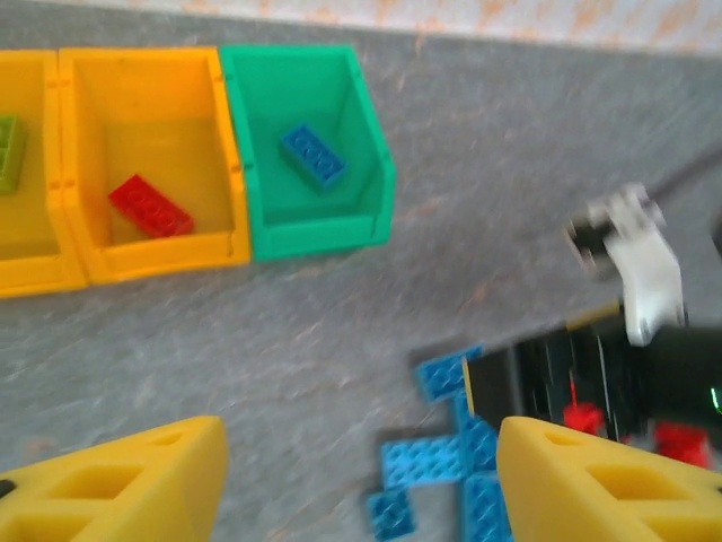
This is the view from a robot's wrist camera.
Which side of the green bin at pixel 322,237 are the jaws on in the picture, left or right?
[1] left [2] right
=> 2
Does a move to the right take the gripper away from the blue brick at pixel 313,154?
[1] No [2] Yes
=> 2
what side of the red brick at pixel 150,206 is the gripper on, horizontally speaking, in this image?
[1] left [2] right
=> 2
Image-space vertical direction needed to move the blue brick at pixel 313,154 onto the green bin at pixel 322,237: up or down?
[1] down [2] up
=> 1
